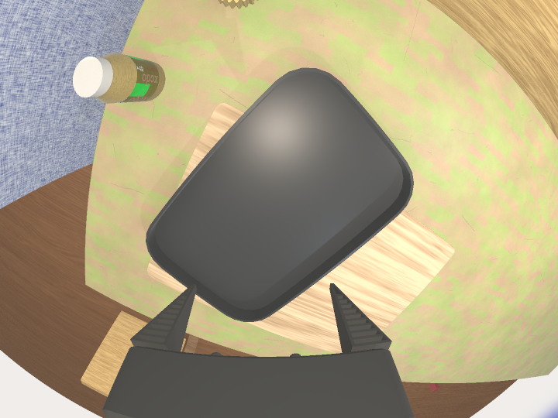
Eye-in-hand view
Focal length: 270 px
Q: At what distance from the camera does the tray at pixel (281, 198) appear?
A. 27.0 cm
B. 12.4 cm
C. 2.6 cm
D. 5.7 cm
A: A
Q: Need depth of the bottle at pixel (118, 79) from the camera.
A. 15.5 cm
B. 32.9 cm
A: A
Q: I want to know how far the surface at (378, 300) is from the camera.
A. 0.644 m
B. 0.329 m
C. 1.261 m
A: B
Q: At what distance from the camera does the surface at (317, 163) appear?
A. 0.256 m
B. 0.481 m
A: A
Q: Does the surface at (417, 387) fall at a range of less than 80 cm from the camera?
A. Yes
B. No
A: B
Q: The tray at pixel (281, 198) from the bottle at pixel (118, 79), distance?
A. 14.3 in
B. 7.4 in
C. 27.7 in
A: B
